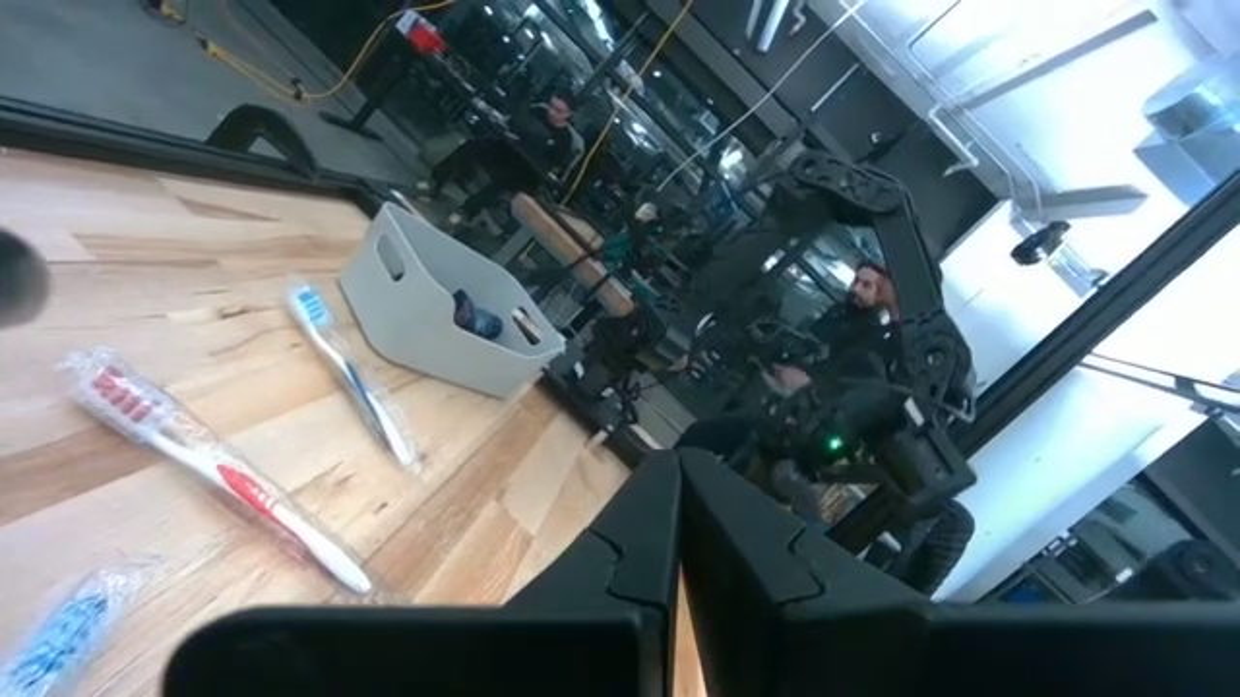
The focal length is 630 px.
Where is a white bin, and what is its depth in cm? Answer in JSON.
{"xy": [411, 268], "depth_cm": 51.3}
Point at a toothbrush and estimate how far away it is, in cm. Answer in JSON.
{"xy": [307, 306], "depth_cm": 46.9}
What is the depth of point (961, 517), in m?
3.120
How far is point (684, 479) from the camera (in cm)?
9.2
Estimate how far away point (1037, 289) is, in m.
4.663
